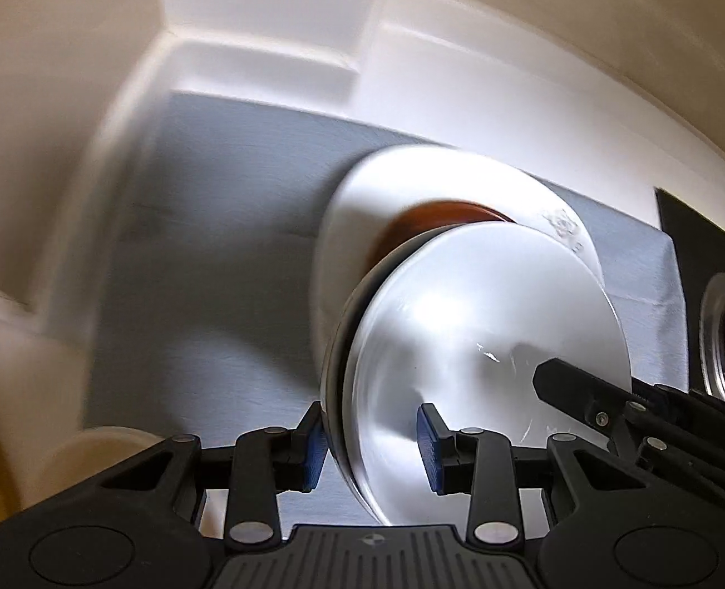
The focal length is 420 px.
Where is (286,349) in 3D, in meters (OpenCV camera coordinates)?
(-0.046, 0.033, 0.249)

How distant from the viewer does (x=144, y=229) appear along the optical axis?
24.1cm

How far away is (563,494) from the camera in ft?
0.24

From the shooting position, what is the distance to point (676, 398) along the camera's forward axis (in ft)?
0.44

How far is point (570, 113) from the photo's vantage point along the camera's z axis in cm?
38.1

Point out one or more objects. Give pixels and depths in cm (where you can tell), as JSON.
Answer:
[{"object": "large white plate", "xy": [379, 192], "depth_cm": 25.9}, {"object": "grey mat", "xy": [201, 231], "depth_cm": 25.2}, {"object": "brown plate", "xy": [435, 216]}, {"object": "white bowl", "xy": [490, 341], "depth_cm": 15.9}]

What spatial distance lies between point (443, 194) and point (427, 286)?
0.515ft

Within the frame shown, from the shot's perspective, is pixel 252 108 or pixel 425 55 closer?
pixel 252 108

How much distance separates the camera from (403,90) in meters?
0.33

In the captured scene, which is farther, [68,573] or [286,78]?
[286,78]

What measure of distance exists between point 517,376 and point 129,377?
21.3 cm

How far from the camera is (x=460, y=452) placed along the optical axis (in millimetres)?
102

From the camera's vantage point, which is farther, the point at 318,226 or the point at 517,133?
the point at 517,133

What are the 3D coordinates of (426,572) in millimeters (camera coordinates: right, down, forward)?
(9, 40, 50)

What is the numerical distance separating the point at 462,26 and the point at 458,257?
13.22 inches

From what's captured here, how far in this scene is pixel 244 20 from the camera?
0.23m

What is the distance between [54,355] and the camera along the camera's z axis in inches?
8.33

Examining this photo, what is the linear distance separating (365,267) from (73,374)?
19.8cm
